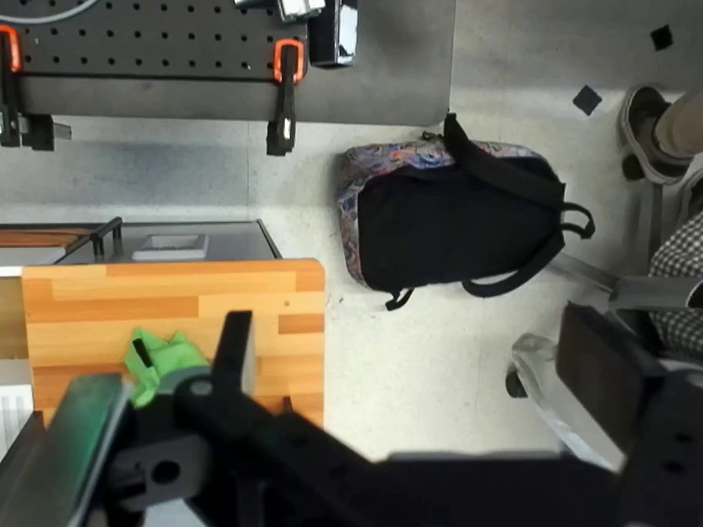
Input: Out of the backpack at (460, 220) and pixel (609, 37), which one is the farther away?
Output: pixel (609, 37)
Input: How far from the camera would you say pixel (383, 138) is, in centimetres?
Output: 130.7
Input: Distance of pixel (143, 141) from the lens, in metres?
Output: 1.214
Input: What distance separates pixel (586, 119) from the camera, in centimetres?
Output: 140.9
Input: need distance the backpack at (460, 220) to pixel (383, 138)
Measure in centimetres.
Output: 29.2
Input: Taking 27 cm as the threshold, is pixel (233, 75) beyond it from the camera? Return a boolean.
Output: True
